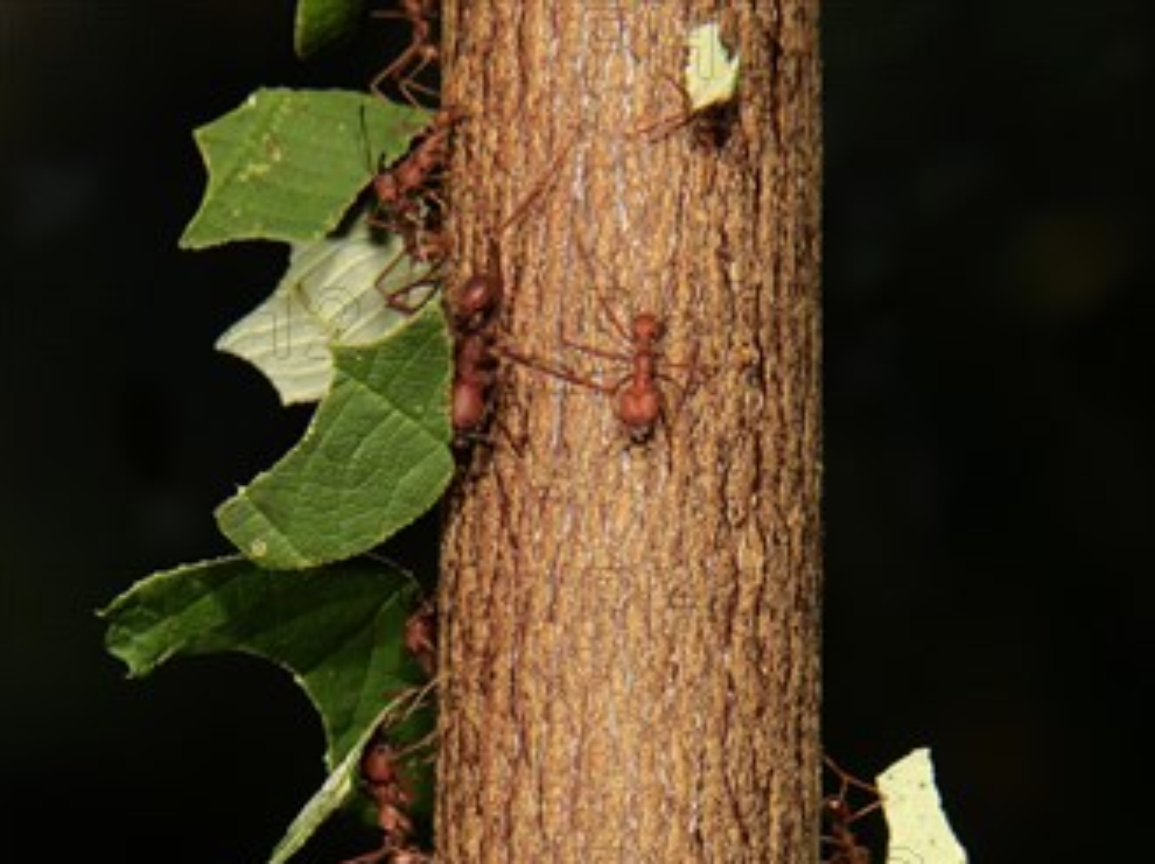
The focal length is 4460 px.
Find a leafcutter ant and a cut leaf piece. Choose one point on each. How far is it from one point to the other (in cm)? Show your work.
Leafcutter ant: at (390, 827), depth ≈ 25.1 cm
Cut leaf piece: at (281, 631), depth ≈ 24.7 cm
Offset across the image ≈ 1.2 cm
Depth offset = 25.1 - 24.7 = 0.4 cm
Straight-line distance = sqrt(offset across the image^2 + depth offset^2) = sqrt(1.2^2 + 0.4^2) = 1.3 cm
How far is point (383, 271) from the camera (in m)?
0.248
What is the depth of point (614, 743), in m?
0.232
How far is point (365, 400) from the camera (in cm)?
23.4
